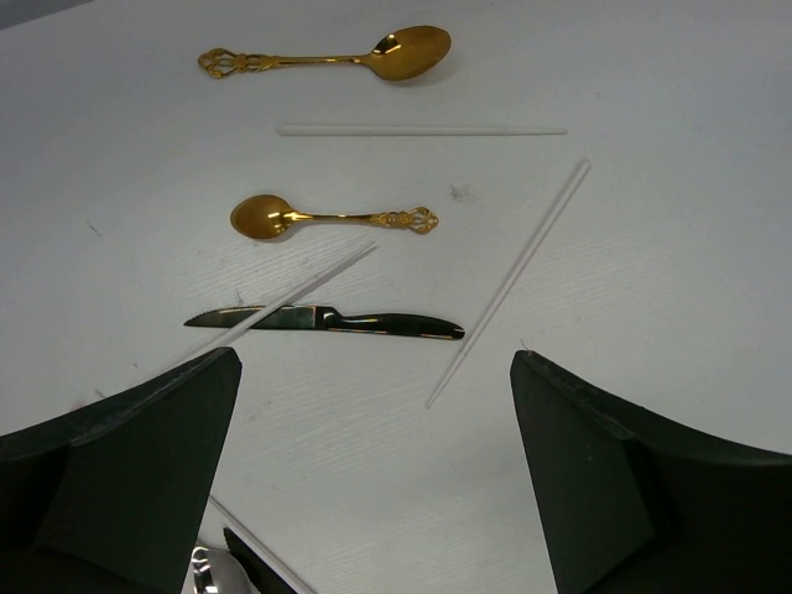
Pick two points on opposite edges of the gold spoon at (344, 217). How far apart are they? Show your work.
True size ≈ 16.2 cm
Endpoints: (230, 217), (436, 217)
Size in pixels = 436 - 230 = 206 px
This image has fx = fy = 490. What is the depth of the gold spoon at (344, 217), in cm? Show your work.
Depth = focal length * true size / size in pixels = 490 * 16.2 / 206 = 38.5 cm
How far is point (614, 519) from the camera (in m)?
0.082
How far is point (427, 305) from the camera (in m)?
0.378
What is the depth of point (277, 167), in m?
0.388
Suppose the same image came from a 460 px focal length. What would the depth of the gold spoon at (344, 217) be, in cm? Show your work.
Depth = focal length * true size / size in pixels = 460 * 16.2 / 206 = 36.2 cm
